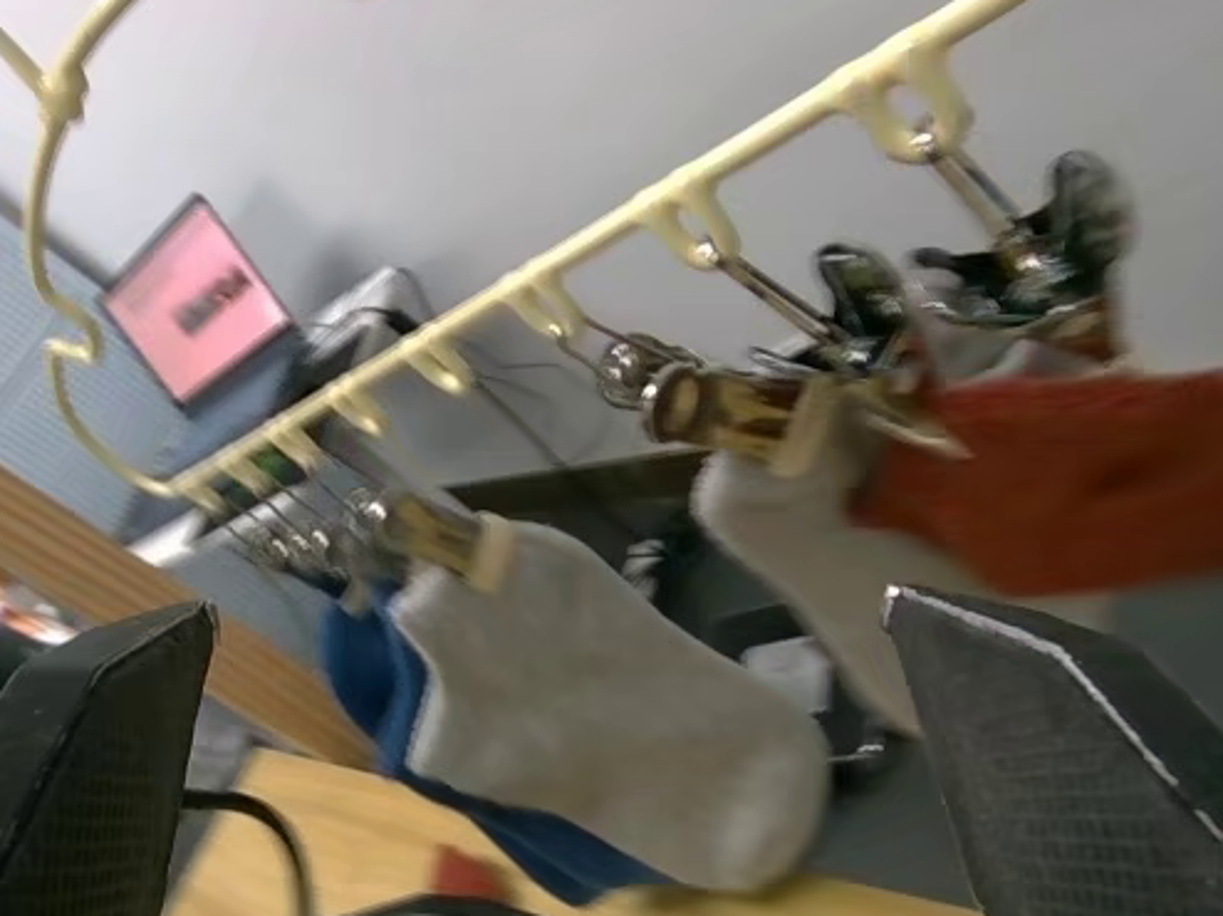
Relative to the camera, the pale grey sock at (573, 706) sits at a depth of 31.7 centimeters.
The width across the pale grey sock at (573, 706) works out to 7.8 centimeters.
